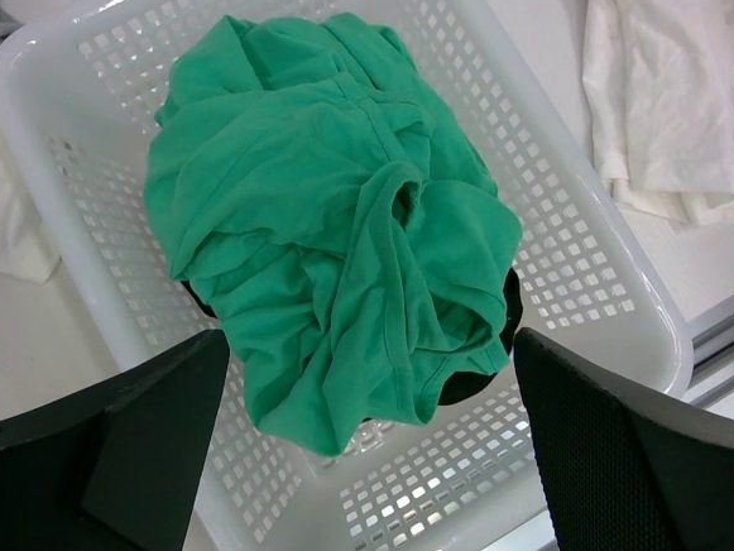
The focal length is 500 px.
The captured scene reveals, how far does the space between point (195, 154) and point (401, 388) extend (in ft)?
0.50

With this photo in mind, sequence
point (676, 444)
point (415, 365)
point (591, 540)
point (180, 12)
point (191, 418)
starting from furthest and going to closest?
point (180, 12)
point (415, 365)
point (191, 418)
point (591, 540)
point (676, 444)

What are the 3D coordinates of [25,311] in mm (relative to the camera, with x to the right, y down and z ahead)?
(-237, 25, 337)

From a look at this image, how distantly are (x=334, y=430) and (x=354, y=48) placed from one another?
0.21 meters

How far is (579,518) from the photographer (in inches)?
4.06

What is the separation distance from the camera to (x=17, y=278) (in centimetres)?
33.8

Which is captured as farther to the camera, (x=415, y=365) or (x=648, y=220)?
(x=648, y=220)

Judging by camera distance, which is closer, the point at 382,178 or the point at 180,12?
the point at 382,178

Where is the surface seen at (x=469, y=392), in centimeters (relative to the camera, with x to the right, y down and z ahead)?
(6.5, 7.4, 31.4)

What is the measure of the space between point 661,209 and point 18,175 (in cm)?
46.1

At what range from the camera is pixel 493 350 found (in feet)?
0.90

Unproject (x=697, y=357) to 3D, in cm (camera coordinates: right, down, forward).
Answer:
(25.0, 6.2, 37.1)

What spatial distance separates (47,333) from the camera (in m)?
0.34

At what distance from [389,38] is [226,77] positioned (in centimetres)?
10.8

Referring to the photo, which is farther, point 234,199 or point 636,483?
point 234,199

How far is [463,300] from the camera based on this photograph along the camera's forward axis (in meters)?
0.24

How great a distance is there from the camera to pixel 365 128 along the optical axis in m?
0.24

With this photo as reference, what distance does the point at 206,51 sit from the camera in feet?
0.86

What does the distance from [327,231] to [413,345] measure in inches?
2.66

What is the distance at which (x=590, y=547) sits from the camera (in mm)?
98

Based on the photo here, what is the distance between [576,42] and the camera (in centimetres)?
39.9

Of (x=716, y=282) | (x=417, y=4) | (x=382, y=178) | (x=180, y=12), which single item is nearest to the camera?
(x=382, y=178)

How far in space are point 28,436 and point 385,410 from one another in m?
0.21
